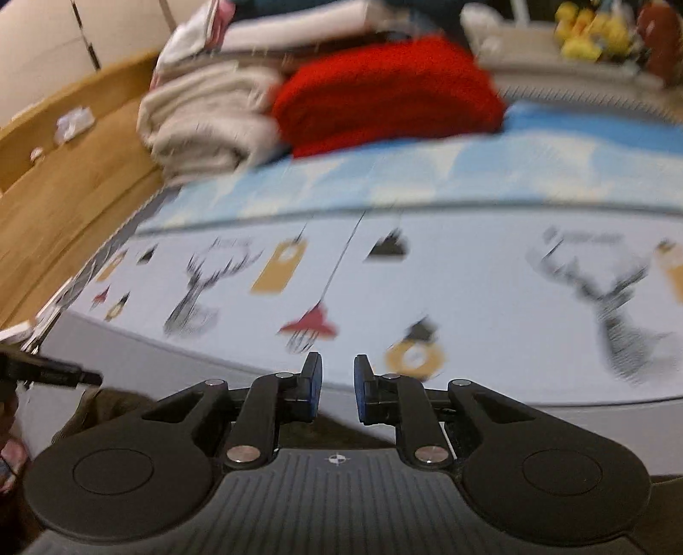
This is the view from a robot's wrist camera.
Q1. Order the spot at (403, 323) and the spot at (551, 155) by distance to the camera: which is closest? Answer in a sentence.
A1. Of the two, the spot at (403, 323) and the spot at (551, 155), the one nearest the camera is the spot at (403, 323).

Q2. Range to the spot at (568, 223)? Measure in millimetres. Answer in a sentence.
A2. From the viewpoint of this photo, the spot at (568, 223) is 377 millimeters away.

Q3. depth from camera for the spot at (148, 478)
Measure in millimetres. Answer in a sentence.
A3. From the viewpoint of this photo, the spot at (148, 478) is 44 millimeters away.

